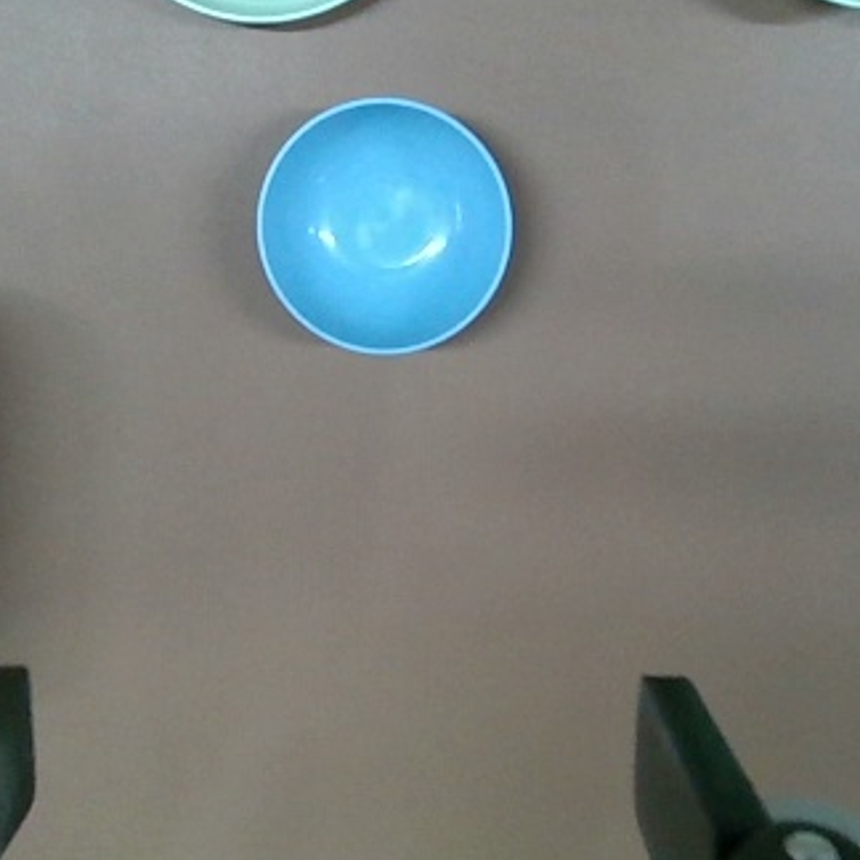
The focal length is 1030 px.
- whats the distance to the blue bowl located at (x=383, y=205) from the gripper fingers
Use a full sentence.
- The blue bowl located at (x=383, y=205) lies roughly 44.2 cm from the fingertips.
